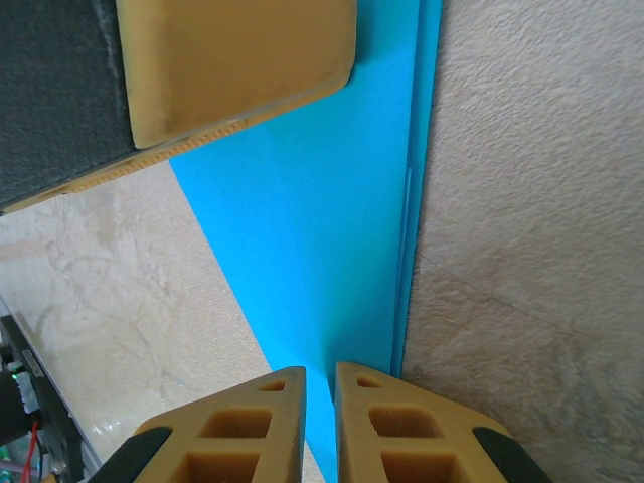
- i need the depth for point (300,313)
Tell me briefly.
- Its depth is about 103 mm.
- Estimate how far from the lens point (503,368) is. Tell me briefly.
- The camera is 71 mm from point (503,368).
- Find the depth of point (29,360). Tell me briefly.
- That's 365 mm.
